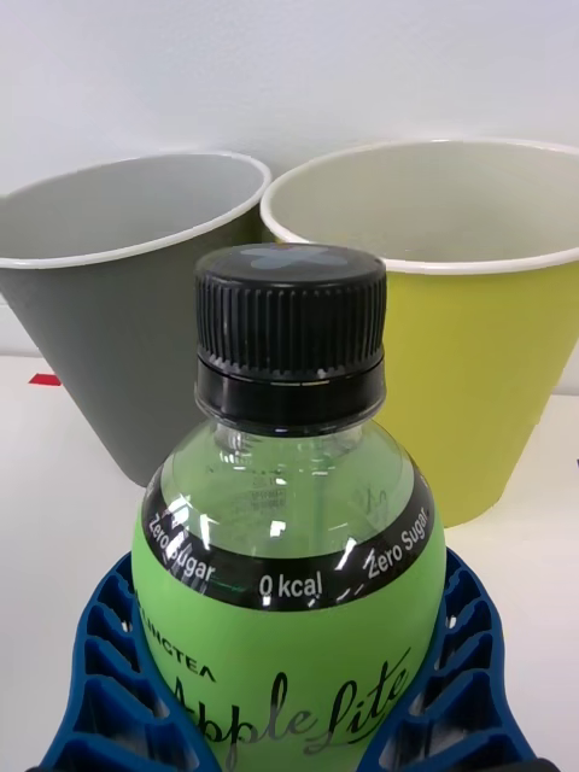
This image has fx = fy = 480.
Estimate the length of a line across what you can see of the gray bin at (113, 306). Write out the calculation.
True size ≈ 27.3 cm
Edge pixels: (135, 159), (135, 481)
Apparent size = 481 − 159 = 322 px
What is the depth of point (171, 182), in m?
0.392
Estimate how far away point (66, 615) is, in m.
0.336
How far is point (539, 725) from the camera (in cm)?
26.0
